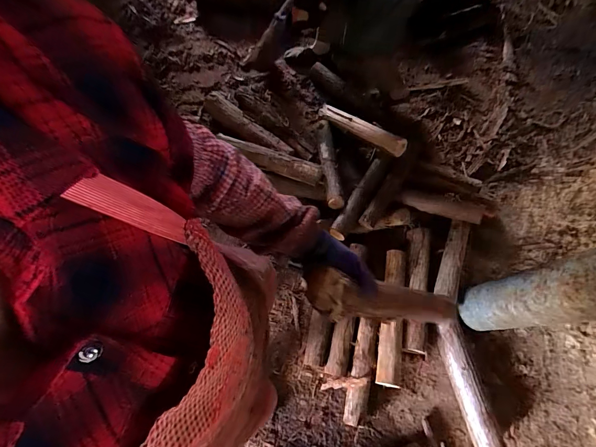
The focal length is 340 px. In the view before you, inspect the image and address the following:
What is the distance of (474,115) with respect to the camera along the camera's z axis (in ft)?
5.788

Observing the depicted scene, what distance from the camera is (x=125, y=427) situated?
206 mm

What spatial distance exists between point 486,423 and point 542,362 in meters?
0.380

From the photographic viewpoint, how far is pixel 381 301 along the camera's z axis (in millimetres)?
562

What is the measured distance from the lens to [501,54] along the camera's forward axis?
1.824 meters

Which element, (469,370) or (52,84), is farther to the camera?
(469,370)

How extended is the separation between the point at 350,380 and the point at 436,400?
0.348m

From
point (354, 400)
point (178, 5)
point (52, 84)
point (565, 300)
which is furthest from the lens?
point (178, 5)

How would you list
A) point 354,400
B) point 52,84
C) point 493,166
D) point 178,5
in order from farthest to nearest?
point 178,5 → point 493,166 → point 354,400 → point 52,84

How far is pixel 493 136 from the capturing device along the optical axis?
5.572 ft

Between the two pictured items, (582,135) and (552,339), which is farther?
(582,135)

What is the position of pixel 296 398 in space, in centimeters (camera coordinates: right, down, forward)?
(-0.5, 66.1, 127.7)

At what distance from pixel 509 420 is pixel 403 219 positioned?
0.854 meters

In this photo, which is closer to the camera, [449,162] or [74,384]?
[74,384]

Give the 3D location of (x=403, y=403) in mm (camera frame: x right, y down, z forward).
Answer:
(398, 679, 1277)

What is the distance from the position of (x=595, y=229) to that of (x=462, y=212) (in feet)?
2.301

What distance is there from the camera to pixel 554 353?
4.465 ft

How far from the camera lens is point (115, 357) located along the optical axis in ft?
0.666

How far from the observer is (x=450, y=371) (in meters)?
1.268

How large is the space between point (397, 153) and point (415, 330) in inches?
27.92

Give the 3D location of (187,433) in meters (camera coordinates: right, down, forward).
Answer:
(-0.081, 0.153, 0.247)

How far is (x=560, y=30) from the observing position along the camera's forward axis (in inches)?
73.67

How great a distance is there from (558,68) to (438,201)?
3.957ft
